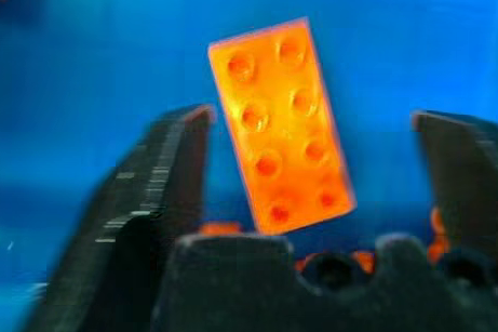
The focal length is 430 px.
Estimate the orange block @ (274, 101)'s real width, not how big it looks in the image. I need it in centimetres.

3.1

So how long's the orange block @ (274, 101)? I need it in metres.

0.060

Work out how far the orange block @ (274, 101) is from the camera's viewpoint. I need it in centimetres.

12.8

